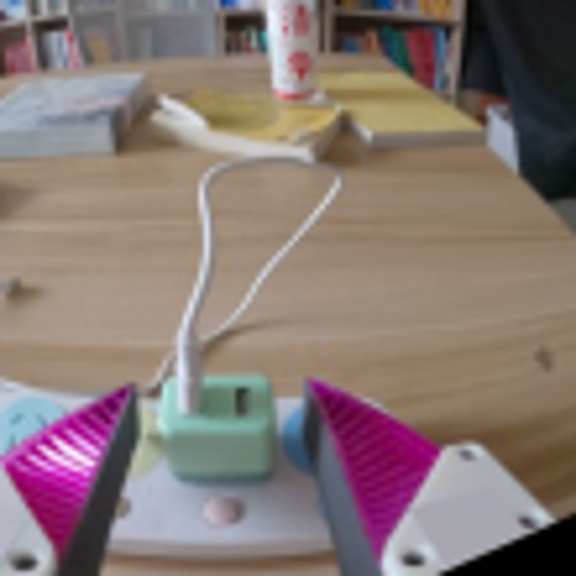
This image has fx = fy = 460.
Input: Give me the depth of the spot at pixel (70, 2).
Output: Maybe 100.5 cm.
Input: What is the true 3D distance from the spot at pixel (144, 159) to the spot at pixel (301, 18)?
Output: I'd say 26.4 cm.
Input: Please identify which of the spot at pixel (70, 442) and the spot at pixel (144, 159) is nearest the camera.
Output: I'd say the spot at pixel (70, 442).
Input: what depth is the spot at pixel (65, 34) at
Output: I'd estimate 149.9 cm.
